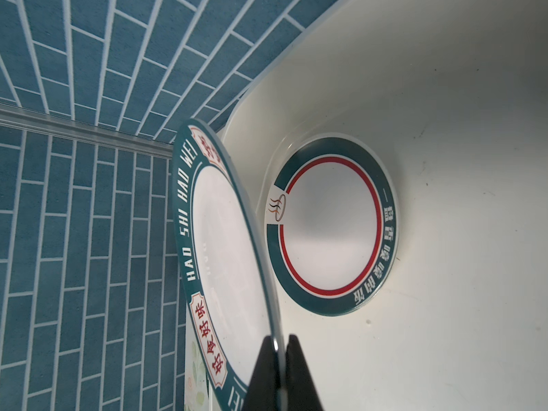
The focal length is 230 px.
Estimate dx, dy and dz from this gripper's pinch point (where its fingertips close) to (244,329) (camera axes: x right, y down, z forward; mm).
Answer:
(-20, 23, 58)

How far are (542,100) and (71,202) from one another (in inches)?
29.65

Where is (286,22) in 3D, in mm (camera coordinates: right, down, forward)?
(16, -220, 305)

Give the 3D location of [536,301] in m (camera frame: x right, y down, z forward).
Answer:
(0.161, 0.055, 0.136)

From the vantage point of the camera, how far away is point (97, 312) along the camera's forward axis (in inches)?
21.35

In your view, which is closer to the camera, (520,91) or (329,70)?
(520,91)

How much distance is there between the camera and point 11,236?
475 mm

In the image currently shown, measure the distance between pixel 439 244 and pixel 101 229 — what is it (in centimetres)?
67.8

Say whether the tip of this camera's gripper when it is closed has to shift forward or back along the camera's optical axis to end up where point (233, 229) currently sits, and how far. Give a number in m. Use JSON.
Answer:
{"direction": "forward", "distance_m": 0.059}

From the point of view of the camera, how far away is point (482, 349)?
0.496 ft

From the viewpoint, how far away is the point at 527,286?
0.140 m

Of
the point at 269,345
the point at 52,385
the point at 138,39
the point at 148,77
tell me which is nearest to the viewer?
the point at 269,345

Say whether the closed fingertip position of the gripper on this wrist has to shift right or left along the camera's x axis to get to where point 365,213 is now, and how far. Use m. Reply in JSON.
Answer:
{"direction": "right", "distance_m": 0.085}

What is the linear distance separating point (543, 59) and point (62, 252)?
76.8 centimetres

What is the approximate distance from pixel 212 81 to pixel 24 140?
17.43 inches

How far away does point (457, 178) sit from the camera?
17.5cm

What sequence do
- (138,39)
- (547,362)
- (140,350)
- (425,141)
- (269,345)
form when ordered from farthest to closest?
(140,350)
(138,39)
(425,141)
(547,362)
(269,345)

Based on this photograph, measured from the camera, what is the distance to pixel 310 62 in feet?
0.701

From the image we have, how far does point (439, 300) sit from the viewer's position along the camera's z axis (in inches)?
6.85

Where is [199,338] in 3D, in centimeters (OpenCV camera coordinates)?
(-6.2, 10.5, 19.1)

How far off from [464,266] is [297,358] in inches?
6.25

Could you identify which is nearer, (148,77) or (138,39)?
(138,39)

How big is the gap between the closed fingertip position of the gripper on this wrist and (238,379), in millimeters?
80

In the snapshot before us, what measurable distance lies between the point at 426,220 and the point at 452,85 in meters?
0.101

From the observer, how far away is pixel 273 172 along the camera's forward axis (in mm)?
317

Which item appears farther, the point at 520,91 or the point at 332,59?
the point at 332,59

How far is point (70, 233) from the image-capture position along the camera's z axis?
1.746ft
